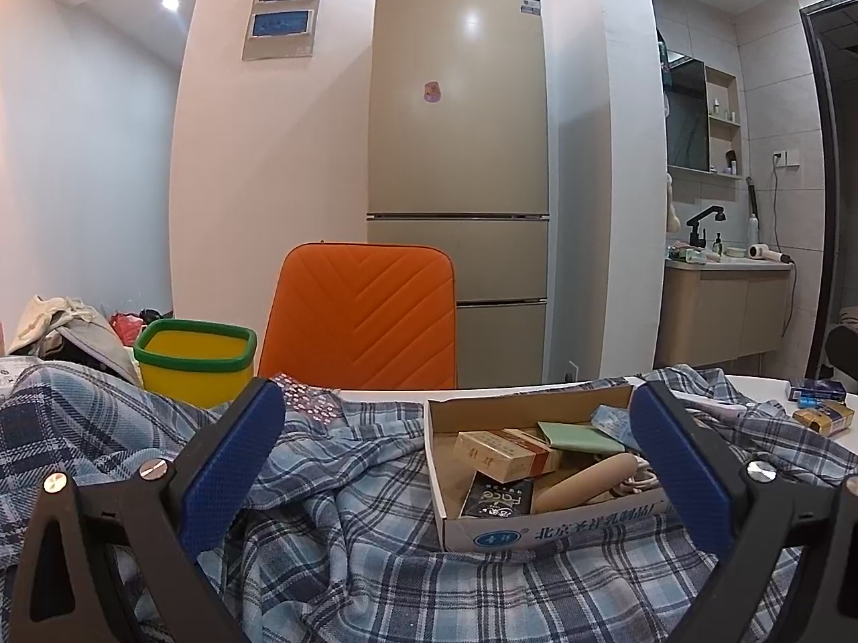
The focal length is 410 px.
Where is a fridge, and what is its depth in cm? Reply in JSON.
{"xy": [456, 164], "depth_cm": 111.8}
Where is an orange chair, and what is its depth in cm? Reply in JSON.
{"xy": [362, 325], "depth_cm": 70.7}
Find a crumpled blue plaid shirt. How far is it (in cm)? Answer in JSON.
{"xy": [356, 566], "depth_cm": 19.8}
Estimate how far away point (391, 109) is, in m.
1.076
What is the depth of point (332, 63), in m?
1.503
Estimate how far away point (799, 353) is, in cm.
146.6
